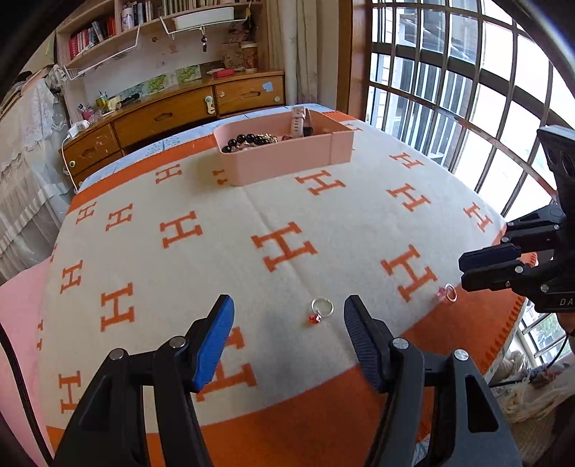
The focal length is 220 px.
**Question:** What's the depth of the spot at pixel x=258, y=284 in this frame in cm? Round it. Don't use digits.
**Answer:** Seventeen centimetres.

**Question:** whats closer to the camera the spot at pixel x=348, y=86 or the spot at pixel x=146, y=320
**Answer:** The spot at pixel x=146, y=320.

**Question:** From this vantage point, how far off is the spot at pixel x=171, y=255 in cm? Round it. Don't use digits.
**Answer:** Nineteen centimetres.

